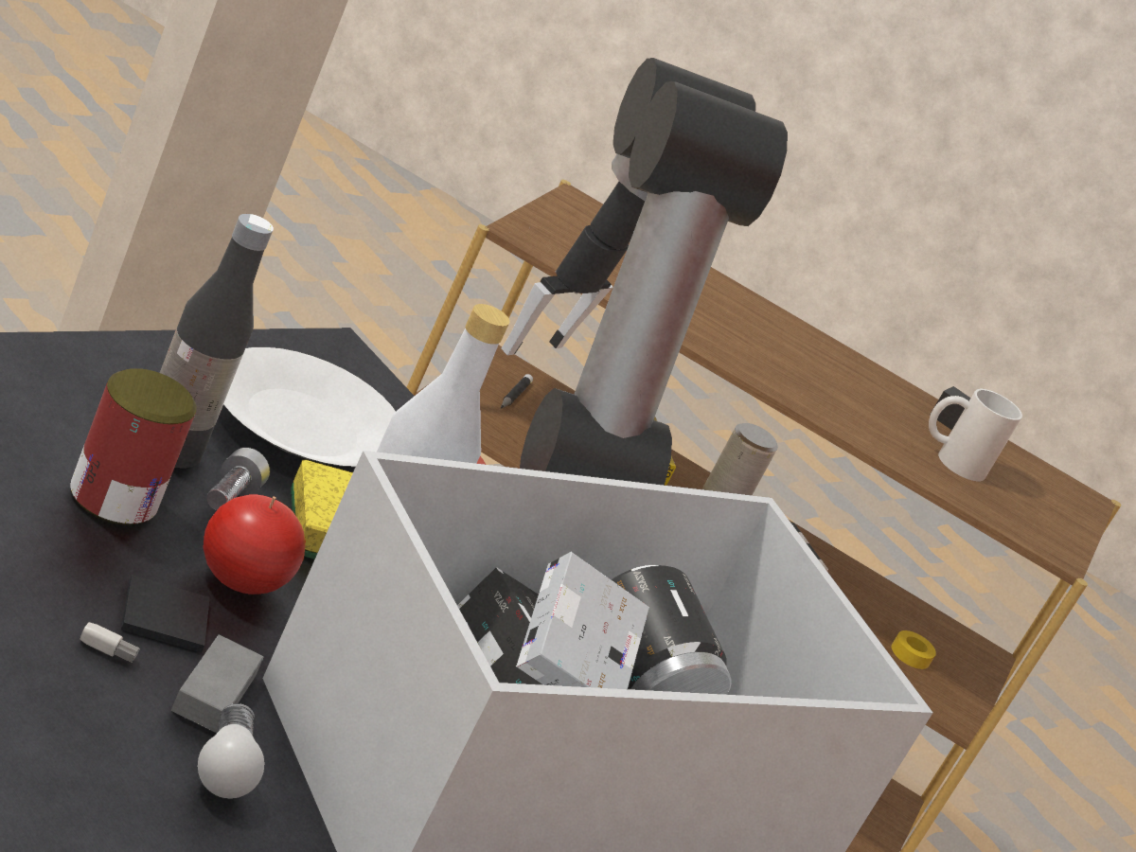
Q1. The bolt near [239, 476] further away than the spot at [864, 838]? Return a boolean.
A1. false

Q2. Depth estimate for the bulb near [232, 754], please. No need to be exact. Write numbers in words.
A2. one hundred fifty centimetres

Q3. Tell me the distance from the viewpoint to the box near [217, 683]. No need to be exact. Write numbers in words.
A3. one hundred fifty-nine centimetres

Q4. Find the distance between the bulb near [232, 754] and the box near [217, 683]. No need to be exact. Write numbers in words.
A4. eleven centimetres

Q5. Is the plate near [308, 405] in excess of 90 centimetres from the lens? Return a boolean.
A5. true

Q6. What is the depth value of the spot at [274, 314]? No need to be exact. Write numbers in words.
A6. four hundred nineteen centimetres

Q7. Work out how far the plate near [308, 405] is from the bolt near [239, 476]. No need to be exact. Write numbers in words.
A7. twenty-one centimetres

